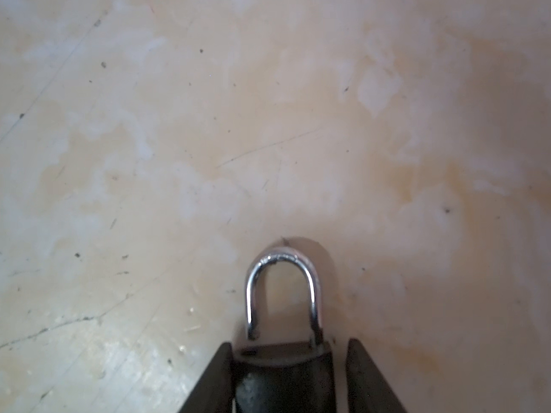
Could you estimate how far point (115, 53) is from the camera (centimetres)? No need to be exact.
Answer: 11 centimetres
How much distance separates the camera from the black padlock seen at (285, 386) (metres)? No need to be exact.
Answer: 0.08 metres
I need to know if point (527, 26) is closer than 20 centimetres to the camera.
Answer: Yes
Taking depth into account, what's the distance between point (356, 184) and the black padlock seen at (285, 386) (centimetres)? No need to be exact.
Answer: 6 centimetres
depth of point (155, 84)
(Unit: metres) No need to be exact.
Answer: 0.11 metres
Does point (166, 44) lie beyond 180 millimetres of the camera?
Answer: No
